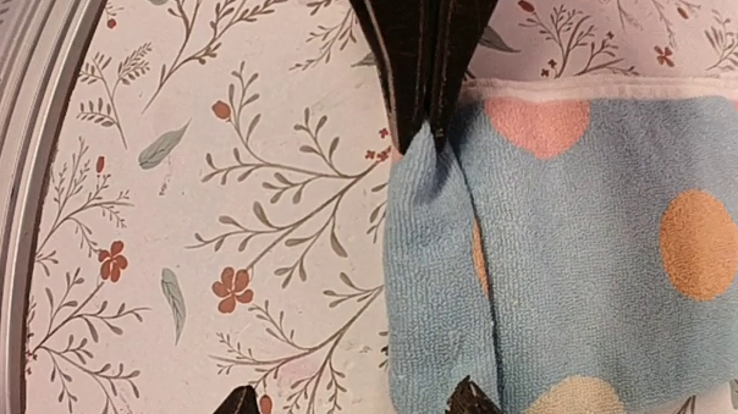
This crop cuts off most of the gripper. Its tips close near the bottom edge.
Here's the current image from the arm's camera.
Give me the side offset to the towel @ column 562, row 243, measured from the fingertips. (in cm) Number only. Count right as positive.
+7.4

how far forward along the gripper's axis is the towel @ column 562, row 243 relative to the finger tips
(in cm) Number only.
5.1

